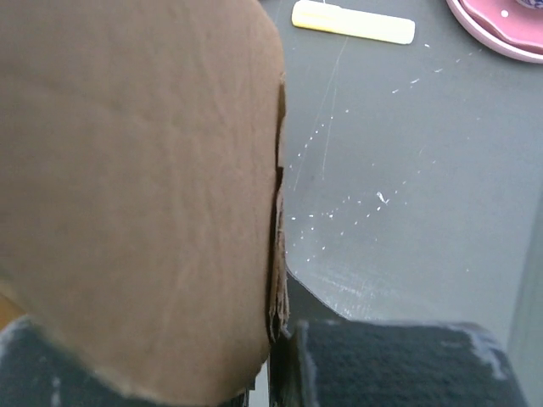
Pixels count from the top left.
1. Distance of point column 348, row 41 from the lens? Measure in m.
0.327 metres.
2. From this vantage point, how far off is point column 451, row 295? Measure in m.
I'd estimate 0.285 metres.
3. Where along the depth axis is point column 439, row 249, counting from the camera? Measure in m.
Approximately 0.292 metres.
